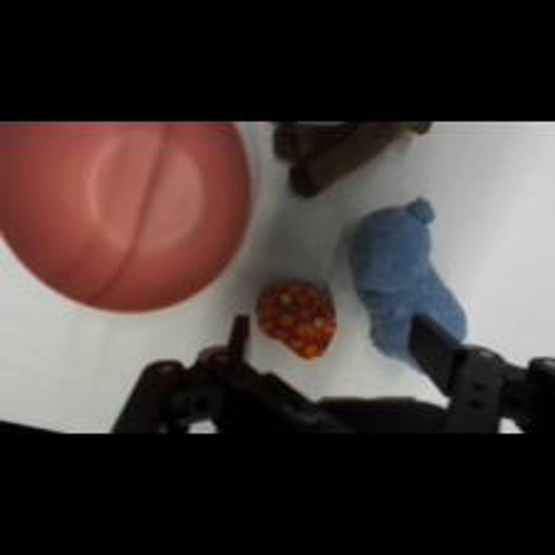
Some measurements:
1. Moving the pink bowl seen at (117, 211) horizontally to reach the light blue soft toy: right or left?
Right
2. Tell me whether the pink bowl seen at (117, 211) needs to go down or up in the image to reach the red ball.
Down
3. Reply with right or left: which side of the red ball is the light blue soft toy on in the image?
Right
4. In the robot's view, is the red ball narrower than 0.16 meters? True or false?
True
